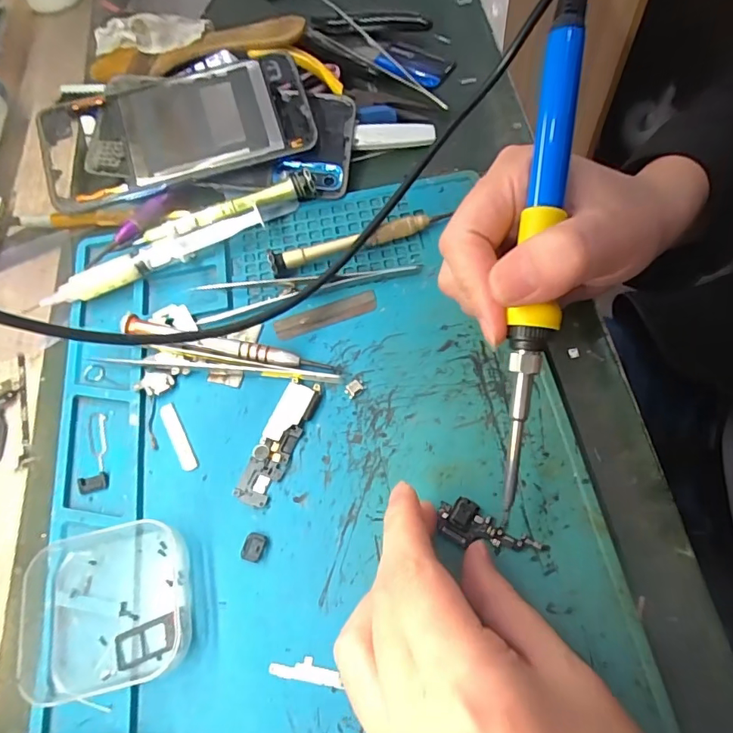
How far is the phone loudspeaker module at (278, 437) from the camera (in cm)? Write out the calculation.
Edges: (305, 385), (248, 505)
Physical size across the line of sight ~ 6.6 cm
Size in the image = sqrt((305 - 248)**2 + (505 - 385)**2) = 133 px
Focal length ~ 480 px
Distance from the camera = focal length * physical size / size in the image = 480 * 6.6 / 133 = 23.8 cm
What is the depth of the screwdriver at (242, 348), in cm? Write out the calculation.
Edges: (122, 327), (338, 375)
Physical size across the line of sight ~ 11.5 cm
Size in the image = sqrt((338 - 122)**2 + (375 - 327)**2) = 221 px
Distance from the camera = focal length * physical size / size in the image = 480 * 11.5 / 221 = 25.0 cm
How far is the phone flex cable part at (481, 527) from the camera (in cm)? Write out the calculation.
Edges: (457, 498), (545, 551)
Physical size across the line of sight ~ 4.6 cm
Size in the image = sqrt((545 - 457)**2 + (551 - 498)**2) = 103 px
Distance from the camera = focal length * physical size / size in the image = 480 * 4.6 / 103 = 21.4 cm
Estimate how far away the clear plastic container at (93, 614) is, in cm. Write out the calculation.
Edges: (104, 528), (104, 695)
Physical size across the line of sight ~ 7.1 cm
Size in the image = 695 - 528 = 167 px
Distance from the camera = focal length * physical size / size in the image = 480 * 7.1 / 167 = 20.4 cm
